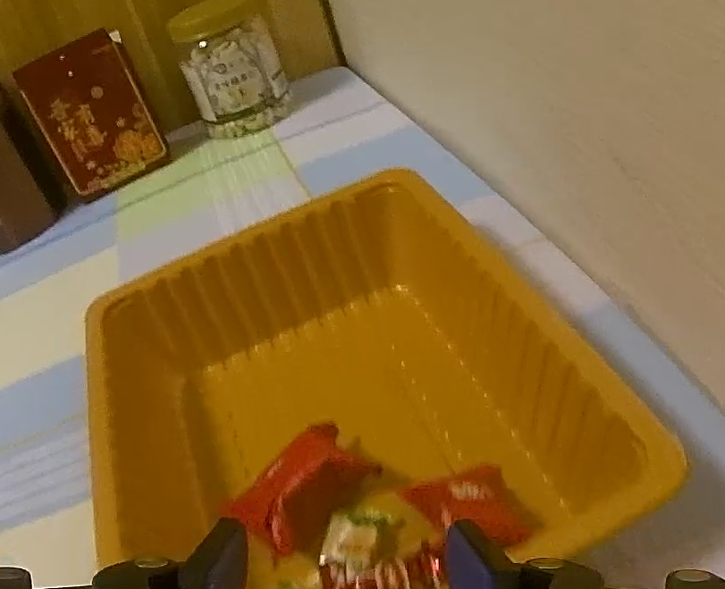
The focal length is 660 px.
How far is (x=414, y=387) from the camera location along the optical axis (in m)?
0.352

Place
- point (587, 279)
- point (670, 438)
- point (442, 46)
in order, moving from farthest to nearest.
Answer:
1. point (442, 46)
2. point (587, 279)
3. point (670, 438)

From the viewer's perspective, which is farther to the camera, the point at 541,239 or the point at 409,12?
the point at 409,12

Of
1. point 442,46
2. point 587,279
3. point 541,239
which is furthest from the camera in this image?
point 442,46

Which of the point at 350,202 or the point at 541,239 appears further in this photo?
the point at 541,239

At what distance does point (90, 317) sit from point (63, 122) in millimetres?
339

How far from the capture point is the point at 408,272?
0.407 m

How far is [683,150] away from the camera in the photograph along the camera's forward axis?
0.831ft

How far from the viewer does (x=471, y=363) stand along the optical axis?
1.130 feet

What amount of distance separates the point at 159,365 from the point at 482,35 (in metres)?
0.286

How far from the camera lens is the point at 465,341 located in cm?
35.2

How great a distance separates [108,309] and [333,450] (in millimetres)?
171

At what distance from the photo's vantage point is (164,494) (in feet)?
0.973

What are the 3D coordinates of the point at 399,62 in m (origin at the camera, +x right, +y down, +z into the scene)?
(0.034, -0.215, 0.592)

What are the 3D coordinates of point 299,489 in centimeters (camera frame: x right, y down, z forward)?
(-2.7, 8.4, 27.9)

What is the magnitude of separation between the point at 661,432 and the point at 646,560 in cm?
6.7

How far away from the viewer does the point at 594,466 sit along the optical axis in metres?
0.247

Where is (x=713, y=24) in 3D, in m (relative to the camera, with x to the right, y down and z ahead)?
(0.125, -0.100, 0.202)

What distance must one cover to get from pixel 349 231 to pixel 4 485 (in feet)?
0.905

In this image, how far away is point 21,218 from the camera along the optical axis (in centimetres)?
64.2

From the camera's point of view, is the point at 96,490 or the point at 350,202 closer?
the point at 96,490

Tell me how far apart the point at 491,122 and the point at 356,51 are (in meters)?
0.326

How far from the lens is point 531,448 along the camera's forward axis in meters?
0.295
